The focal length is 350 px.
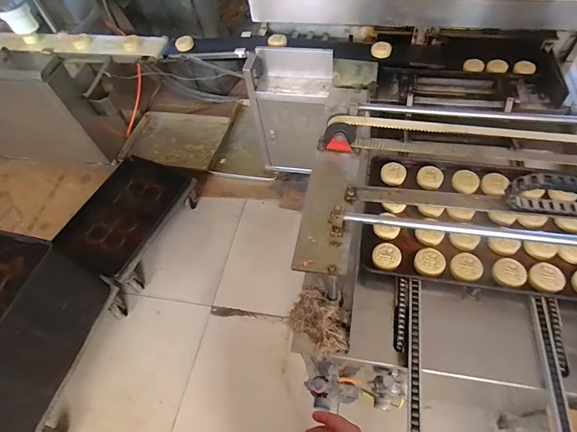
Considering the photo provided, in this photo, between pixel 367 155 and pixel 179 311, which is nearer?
pixel 367 155

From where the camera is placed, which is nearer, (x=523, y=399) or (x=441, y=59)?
(x=523, y=399)

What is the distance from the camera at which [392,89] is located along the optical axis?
1.32 m

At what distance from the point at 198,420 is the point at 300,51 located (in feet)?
4.79

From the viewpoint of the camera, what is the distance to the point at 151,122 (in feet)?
7.21

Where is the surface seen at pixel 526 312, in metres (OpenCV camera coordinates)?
(0.563, 0.229, 0.796)

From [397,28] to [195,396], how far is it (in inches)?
64.44

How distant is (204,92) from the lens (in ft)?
7.49

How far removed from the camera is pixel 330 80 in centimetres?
138.3

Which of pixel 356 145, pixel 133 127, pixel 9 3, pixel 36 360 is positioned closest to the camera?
pixel 356 145

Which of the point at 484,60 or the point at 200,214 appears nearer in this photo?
the point at 484,60

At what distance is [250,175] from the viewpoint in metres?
1.96

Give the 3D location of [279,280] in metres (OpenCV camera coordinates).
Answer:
(-0.039, 0.286, 1.575)

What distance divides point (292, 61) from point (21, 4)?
110.1 centimetres

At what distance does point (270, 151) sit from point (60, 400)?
1262mm

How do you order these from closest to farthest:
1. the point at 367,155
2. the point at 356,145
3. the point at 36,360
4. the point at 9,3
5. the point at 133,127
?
the point at 356,145 < the point at 367,155 < the point at 36,360 < the point at 9,3 < the point at 133,127

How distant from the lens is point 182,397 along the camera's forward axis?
1383 millimetres

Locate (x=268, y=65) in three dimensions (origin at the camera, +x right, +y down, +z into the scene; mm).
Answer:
(-77, -612, 1429)

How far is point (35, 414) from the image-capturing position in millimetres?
1319

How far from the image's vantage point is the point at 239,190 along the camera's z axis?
1885 mm

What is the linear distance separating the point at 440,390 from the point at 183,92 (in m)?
2.11

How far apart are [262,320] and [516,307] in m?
0.96

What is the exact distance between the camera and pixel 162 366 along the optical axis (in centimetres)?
144.8
